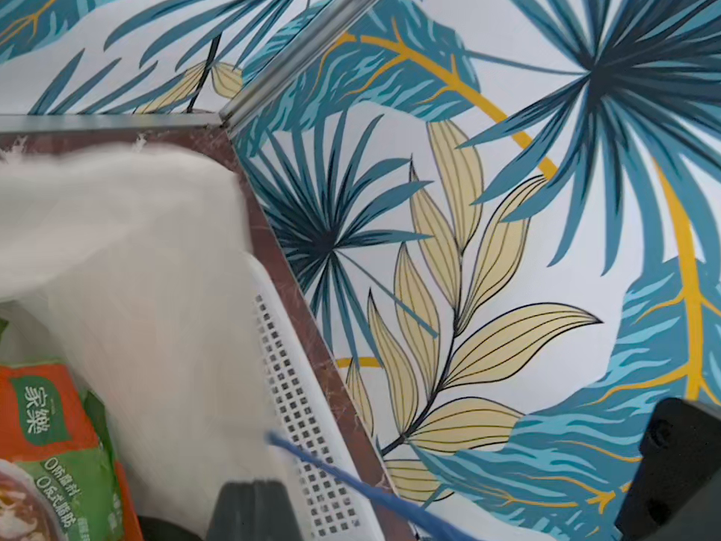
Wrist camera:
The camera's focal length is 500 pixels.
Prompt: What's the z-distance of the condiment packets at <0, 468> from the camera? [centimeters]
Response: 23.2

Prompt: Can you tell how far pixel <627, 168> is from the camera? [centimeters]
Response: 63.4

Prompt: is pixel <286, 382> further away than 40 cm from cam
Response: Yep.

Prompt: I want to know how far pixel <424, 324> is from the camera. [centimeters]
Response: 78.8

Prompt: Tell me the distance from the viewpoint to pixel <574, 455>. [centimeters]
Response: 74.0

Prompt: What is the distance between the camera and pixel <494, 79>? [centimeters]
Response: 66.8

